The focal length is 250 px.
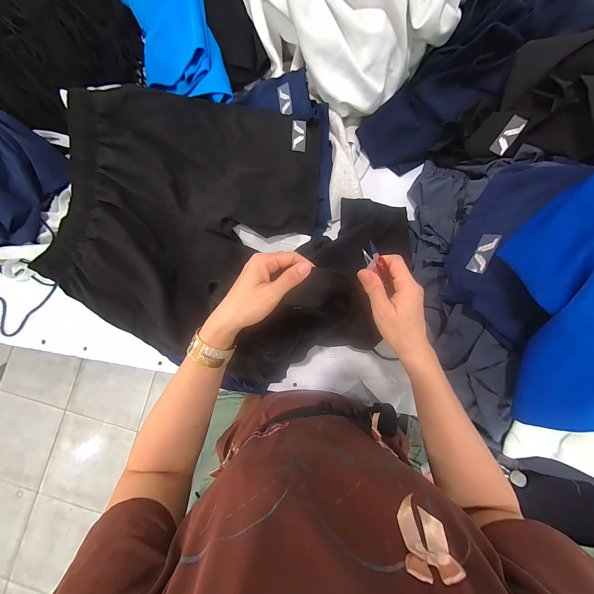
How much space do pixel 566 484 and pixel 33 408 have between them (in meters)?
2.073

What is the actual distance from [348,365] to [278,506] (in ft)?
1.090

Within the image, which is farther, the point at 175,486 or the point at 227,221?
the point at 227,221

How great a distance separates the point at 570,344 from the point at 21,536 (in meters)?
2.050

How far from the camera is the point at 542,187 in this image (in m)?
0.339

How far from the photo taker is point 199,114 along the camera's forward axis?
491 millimetres

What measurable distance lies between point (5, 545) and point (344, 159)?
2061mm

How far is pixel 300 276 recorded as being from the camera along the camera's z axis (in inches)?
10.92

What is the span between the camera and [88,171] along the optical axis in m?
0.416

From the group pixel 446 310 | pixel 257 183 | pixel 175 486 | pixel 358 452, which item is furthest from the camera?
pixel 257 183

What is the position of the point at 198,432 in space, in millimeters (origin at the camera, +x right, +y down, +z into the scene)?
(-119, 164, 302)

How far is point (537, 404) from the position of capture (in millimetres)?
321

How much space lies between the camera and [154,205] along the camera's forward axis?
45.0 centimetres

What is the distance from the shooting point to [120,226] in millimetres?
435

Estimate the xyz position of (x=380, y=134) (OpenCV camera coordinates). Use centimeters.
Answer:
(17.3, -33.9, 52.0)

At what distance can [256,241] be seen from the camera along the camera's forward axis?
488 mm

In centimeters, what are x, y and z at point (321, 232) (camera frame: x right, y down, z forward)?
(5.1, -13.3, 51.5)

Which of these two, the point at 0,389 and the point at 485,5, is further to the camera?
the point at 0,389

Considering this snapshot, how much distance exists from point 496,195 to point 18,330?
3.103 feet

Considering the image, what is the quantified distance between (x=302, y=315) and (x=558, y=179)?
39.7 centimetres

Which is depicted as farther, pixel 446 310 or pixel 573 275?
pixel 446 310

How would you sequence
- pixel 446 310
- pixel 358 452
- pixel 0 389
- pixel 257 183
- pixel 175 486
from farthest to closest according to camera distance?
pixel 0 389
pixel 257 183
pixel 446 310
pixel 175 486
pixel 358 452

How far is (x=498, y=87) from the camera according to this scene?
0.472 metres
